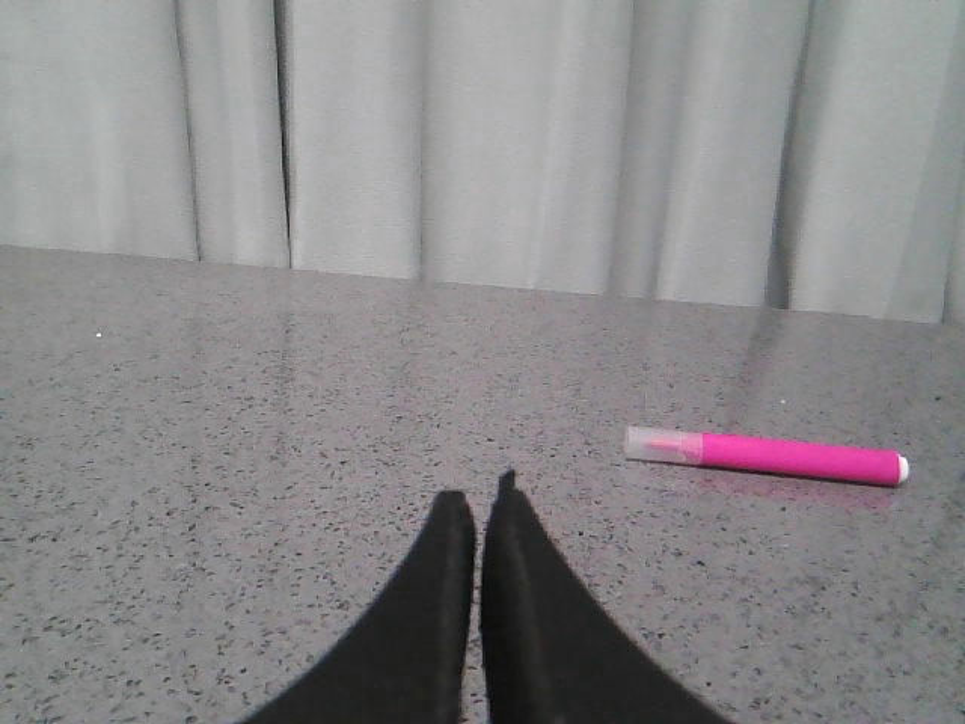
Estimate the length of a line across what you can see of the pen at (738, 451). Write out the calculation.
True size ≈ 13.1 cm
Opposite edges: (626, 440), (908, 470)
Size in the image = √((908 − 626)² + (470 − 440)²) = 284 px
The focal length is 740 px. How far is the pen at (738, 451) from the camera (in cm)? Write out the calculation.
Distance from the camera = focal length × true size ÷ size in the image = 740 × 13.1 ÷ 284 = 34.1 cm
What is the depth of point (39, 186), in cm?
59.6
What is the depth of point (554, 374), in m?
0.450
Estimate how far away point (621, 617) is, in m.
0.252
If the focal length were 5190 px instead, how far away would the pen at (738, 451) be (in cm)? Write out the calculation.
Distance from the camera = focal length × true size ÷ size in the image = 5190 × 13.1 ÷ 284 = 239.4 cm
